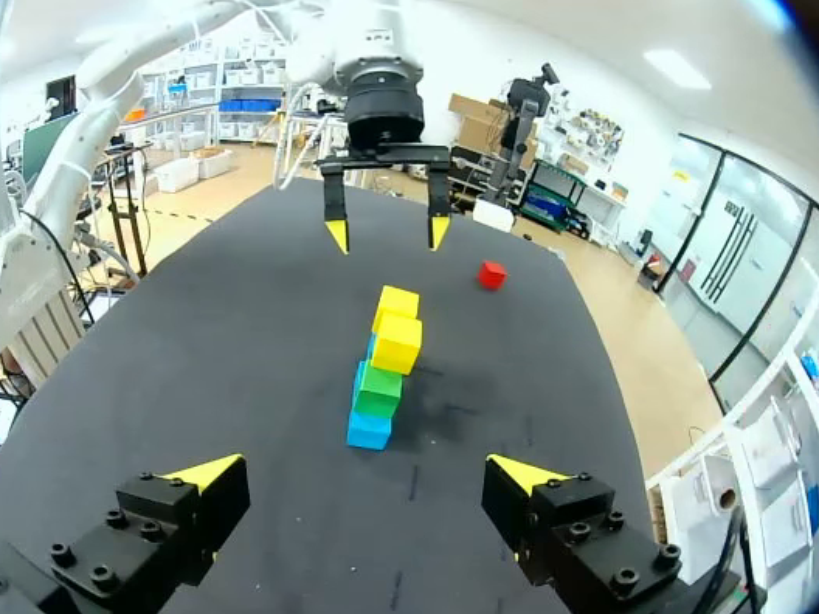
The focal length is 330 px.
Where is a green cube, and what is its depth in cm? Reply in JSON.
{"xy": [379, 386], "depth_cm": 23.3}
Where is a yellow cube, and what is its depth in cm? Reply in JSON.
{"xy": [400, 334], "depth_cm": 23.1}
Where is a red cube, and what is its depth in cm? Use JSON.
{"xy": [494, 275], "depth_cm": 46.4}
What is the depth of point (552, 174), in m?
3.005
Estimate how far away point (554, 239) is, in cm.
283.3
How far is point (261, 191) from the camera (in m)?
0.603
